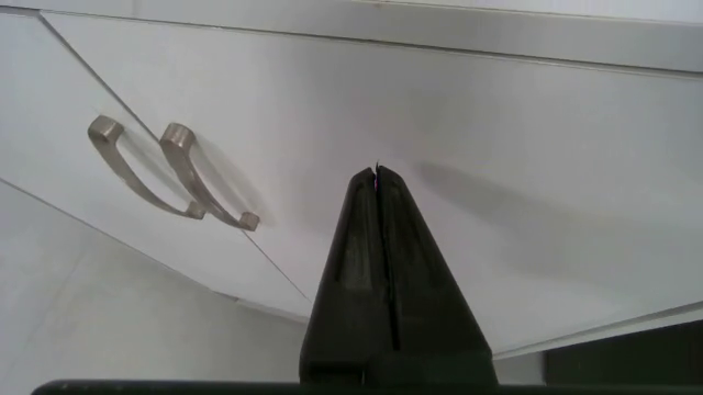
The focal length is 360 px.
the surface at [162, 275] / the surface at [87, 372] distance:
22.9cm
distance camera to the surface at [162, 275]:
84.1cm
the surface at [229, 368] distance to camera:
74.2cm
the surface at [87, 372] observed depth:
73.1cm
